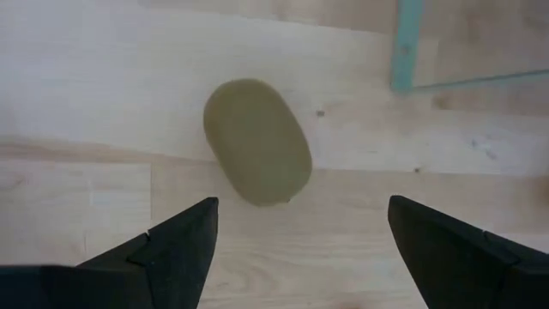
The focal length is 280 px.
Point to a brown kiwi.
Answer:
[256, 141]

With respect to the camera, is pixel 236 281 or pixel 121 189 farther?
pixel 236 281

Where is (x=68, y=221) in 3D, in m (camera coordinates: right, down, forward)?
(-0.129, 0.039, 0.170)

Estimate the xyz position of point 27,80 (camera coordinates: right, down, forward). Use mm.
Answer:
(-141, -44, 155)

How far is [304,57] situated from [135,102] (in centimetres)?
10.8

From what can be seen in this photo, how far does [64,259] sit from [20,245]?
26mm

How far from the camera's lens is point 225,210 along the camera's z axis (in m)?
0.185

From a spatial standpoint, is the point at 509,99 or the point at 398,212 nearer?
the point at 398,212

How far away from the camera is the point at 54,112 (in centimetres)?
16.0

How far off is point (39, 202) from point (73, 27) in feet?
0.345

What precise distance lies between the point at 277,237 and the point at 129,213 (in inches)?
3.85

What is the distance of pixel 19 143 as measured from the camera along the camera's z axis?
0.159m

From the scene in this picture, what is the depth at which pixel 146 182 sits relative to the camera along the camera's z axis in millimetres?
174

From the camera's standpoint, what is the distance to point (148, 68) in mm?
165

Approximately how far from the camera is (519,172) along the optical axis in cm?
21.9

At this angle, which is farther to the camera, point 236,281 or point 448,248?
point 236,281

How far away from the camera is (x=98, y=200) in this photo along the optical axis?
17.1cm

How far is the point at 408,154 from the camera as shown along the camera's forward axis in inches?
7.89
